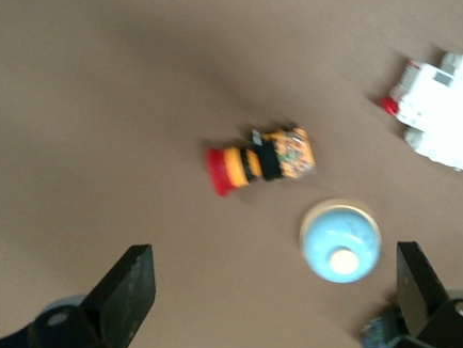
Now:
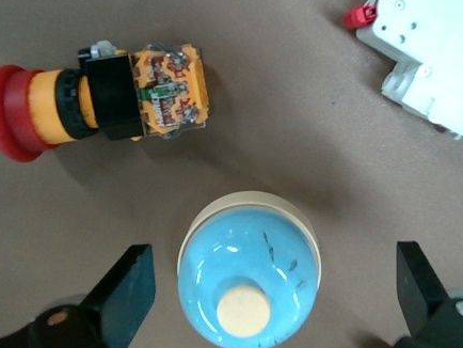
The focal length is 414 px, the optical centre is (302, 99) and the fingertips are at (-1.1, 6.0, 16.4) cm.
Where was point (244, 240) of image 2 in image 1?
[338, 227]
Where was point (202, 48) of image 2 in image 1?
[303, 125]
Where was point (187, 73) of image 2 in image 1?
[302, 145]
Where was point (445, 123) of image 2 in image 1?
[439, 161]
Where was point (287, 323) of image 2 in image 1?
[366, 267]
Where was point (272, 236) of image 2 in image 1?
[352, 223]
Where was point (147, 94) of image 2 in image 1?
[284, 158]
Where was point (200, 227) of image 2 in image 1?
[312, 222]
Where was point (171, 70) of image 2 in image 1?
[294, 145]
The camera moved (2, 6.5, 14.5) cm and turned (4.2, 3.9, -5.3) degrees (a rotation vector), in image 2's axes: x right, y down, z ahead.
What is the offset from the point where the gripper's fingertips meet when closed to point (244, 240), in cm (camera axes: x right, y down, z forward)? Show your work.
In image 1: (338, 227)
Lens distortion: small
Corrected for the turn = (338, 227) rotated by (-4.2, -3.9, 5.3) degrees = (297, 262)
Parallax in x = 297 - 244 = 53 px
Pixels from centre = 297 - 302 = -5 px
Depth = (focal length * move right - pixels from centre * move ahead) / parallax = (414 * 2 - (-5) * 14.5) / 53 = (828 - (-72.5)) / 53 = 900.5 / 53 = 17.0 cm
Right of the camera = (x - centre x) * depth / focal length = (244 - 302) * 17.0 / 414 = -2.4 cm
Down from the camera = (y - centre y) * depth / focal length = (240 - 99) * 17.0 / 414 = 5.8 cm
From the fingertips = (right, down, depth) - fingertips = (-2.4, 5.8, 17.0) - (-1.1, 6.0, 16.4) = (-1.3, -0.2, 0.6) cm
Between the fingers? maybe
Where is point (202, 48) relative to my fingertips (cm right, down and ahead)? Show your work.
In image 1: (303, 125)
Lens distortion: small
Corrected for the turn = (303, 125) rotated by (-4.2, -3.9, 5.3) degrees = (271, 154)
Parallax in y = 154 - 48 = 106 px
Pixels from centre = 154 - 99 = 55 px
Depth = (focal length * move down - pixels from centre * move ahead) / parallax = (414 * 6.5 - 55 * 14.5) / 106 = (2691 - 797.5) / 106 = 1893.5 / 106 = 17.9 cm
Right of the camera = (x - centre x) * depth / focal length = (202 - 302) * 17.9 / 414 = -4.3 cm
Down from the camera = (y - centre y) * depth / focal length = (48 - 99) * 17.9 / 414 = -2.2 cm
From the fingertips = (right, down, depth) - fingertips = (-4.3, -2.2, 17.9) - (-1.1, 6.0, 16.4) = (-3.2, -8.2, 1.5) cm
Between the fingers? no
